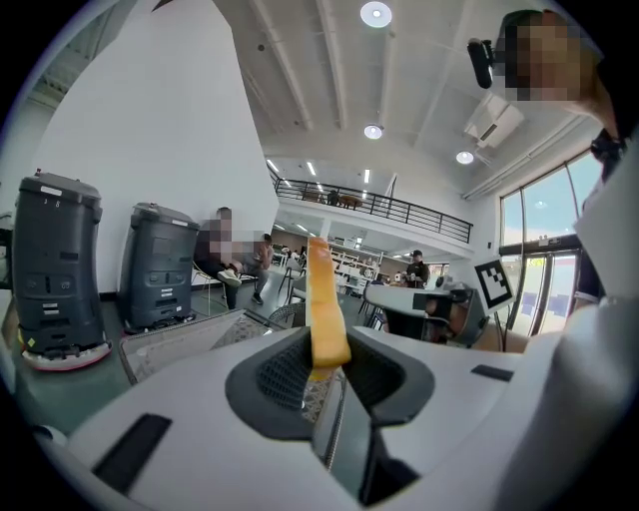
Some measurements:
Q1. the spot at (358, 203) or the spot at (239, 209) nearer to camera
A1. the spot at (239, 209)

Q2. Would you say the spot at (355, 207) or the spot at (336, 181) is farther from the camera?
A2. the spot at (336, 181)

Q3. Which one's further back, the spot at (226, 154) or the spot at (395, 217)?
A3. the spot at (395, 217)

Q4. Is the spot at (353, 259) less than 200 centimeters away from where the picture was taken?
A4. no

Q5. How far are the spot at (395, 217) and the spot at (226, 154) from each other?
A5. approx. 520 centimeters

Q6. What is the Euclidean distance between the spot at (336, 181) and the spot at (239, 209)?
A6. approx. 609 centimeters

Q7. Tell me the distance between the spot at (355, 207) and the spot at (358, 203).
A7. approx. 20 centimeters

